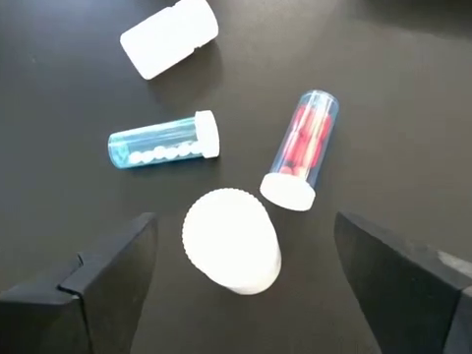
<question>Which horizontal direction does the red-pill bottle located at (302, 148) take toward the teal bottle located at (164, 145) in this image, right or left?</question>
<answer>Left</answer>
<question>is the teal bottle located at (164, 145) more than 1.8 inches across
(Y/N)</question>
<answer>N</answer>
